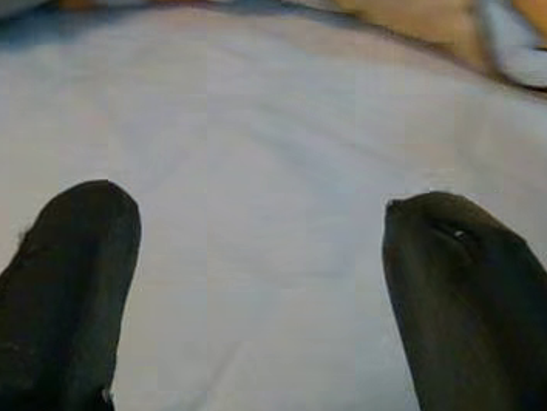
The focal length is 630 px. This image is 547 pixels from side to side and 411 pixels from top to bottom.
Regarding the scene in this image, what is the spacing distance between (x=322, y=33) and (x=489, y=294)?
368 millimetres

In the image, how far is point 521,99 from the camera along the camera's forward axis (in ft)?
1.251

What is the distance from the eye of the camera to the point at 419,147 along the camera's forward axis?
1.198 feet

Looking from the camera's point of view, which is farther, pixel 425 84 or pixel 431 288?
pixel 425 84

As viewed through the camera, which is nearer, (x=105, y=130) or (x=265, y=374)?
(x=265, y=374)

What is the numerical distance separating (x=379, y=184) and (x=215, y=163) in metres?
0.092

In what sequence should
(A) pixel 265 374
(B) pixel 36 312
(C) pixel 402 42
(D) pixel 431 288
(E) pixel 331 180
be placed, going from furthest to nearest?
1. (C) pixel 402 42
2. (E) pixel 331 180
3. (A) pixel 265 374
4. (D) pixel 431 288
5. (B) pixel 36 312

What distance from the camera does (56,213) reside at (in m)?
0.090

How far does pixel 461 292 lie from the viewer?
79mm

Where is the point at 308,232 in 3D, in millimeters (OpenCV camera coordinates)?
(17, 14, 335)

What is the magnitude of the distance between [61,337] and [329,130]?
0.319 meters

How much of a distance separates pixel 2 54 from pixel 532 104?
34.0 centimetres

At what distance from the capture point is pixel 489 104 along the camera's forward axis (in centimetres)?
38.1

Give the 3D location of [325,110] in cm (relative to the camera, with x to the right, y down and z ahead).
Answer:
(3.1, -5.7, 38.2)

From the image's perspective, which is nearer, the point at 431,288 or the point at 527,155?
the point at 431,288

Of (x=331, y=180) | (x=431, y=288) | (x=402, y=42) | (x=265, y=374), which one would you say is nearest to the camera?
(x=431, y=288)

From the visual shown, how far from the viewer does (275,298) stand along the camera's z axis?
317 millimetres

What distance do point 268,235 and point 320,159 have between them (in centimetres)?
5.8

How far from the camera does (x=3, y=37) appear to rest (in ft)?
1.376

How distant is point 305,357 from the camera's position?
308mm

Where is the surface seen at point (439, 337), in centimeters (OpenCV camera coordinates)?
(2.2, 1.7, 8.6)

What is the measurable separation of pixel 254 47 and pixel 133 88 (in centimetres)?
8.5

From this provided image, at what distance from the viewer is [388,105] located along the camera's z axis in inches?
15.08
